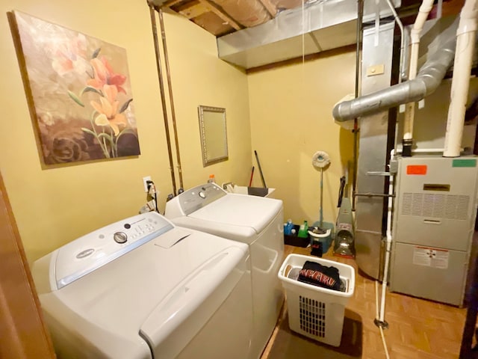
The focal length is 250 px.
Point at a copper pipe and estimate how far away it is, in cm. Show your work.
Pixel: (171, 96)
Endpoints: (160, 9), (183, 188)
Apparent span = sqrt((183 - 160)**2 + (188 - 9)**2) = 180 px
True span ~ 115.0 cm
Distance from the camera = focal length * true span / apparent span = 250 * 115.0 / 180 = 159.7 cm
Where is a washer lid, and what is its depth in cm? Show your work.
Pixel: (240, 211)
Endpoints: (188, 215), (280, 210)
Apparent span = sqrt((280 - 188)**2 + (215 - 210)**2) = 92 px
True span ~ 51.0 cm
Distance from the camera = focal length * true span / apparent span = 250 * 51.0 / 92 = 138.6 cm
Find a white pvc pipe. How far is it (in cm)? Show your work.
Pixel: (388, 248)
Endpoints: (382, 320), (392, 151)
Apparent span = sqrt((392 - 382)**2 + (320 - 151)**2) = 169 px
True span ~ 111.8 cm
Distance from the camera = focal length * true span / apparent span = 250 * 111.8 / 169 = 165.4 cm
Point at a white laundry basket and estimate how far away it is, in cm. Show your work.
Pixel: (316, 301)
Endpoints: (299, 254), (331, 345)
Apparent span = sqrt((331 - 299)**2 + (345 - 254)**2) = 96 px
True span ~ 52.1 cm
Distance from the camera = focal length * true span / apparent span = 250 * 52.1 / 96 = 135.7 cm
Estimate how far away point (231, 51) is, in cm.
200.7
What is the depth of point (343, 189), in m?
2.194
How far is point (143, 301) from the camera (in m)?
0.811
